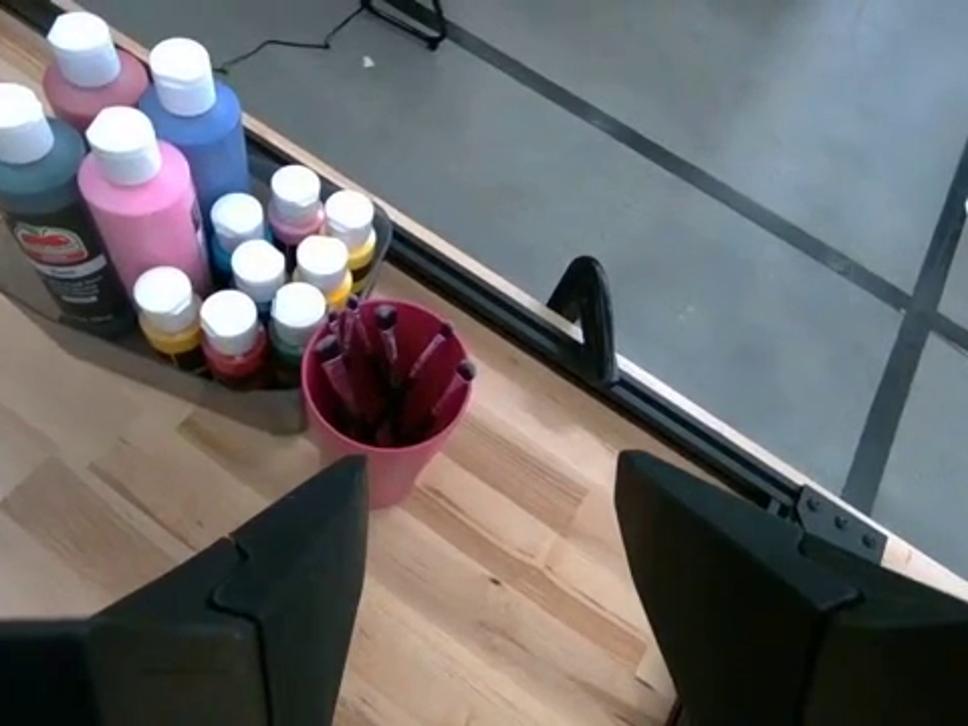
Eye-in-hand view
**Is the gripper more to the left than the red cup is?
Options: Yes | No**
No

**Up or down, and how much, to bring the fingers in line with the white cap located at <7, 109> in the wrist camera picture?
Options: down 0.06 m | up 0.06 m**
up 0.06 m

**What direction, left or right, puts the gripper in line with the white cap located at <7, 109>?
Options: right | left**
left

